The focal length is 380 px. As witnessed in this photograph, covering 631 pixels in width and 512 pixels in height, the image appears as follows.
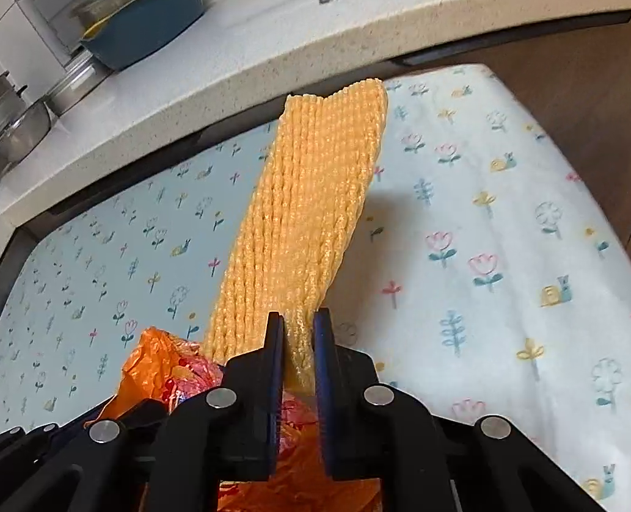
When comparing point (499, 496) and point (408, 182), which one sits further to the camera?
point (408, 182)

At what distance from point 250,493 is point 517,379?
12.1cm

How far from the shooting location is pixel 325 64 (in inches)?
12.31

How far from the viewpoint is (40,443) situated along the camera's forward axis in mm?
127

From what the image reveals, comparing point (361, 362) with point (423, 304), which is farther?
point (423, 304)

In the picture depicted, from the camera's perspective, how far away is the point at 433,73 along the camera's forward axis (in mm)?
312

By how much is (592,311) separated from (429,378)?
0.289ft

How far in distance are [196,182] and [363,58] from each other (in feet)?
0.657

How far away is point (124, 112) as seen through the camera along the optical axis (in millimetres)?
405

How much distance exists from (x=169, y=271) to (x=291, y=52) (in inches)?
8.57

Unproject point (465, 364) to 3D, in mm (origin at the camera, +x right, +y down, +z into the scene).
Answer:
(70, 51, 163)

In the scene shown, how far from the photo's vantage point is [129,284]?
0.305m

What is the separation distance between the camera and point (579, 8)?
24.0cm

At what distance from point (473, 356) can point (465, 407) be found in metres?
0.025

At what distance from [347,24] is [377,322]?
25.9 centimetres

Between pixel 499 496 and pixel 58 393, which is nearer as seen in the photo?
pixel 499 496

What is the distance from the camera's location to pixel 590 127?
1.211 feet

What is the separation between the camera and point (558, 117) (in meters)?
0.363

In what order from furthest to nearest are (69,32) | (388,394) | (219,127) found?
(69,32)
(219,127)
(388,394)

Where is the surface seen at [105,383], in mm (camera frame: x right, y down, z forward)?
(-158, 100, 246)

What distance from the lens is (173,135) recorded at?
368 millimetres

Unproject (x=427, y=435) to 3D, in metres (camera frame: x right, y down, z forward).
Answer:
(0.022, 0.035, 0.066)

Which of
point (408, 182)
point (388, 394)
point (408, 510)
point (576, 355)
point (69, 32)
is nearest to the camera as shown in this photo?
point (408, 510)
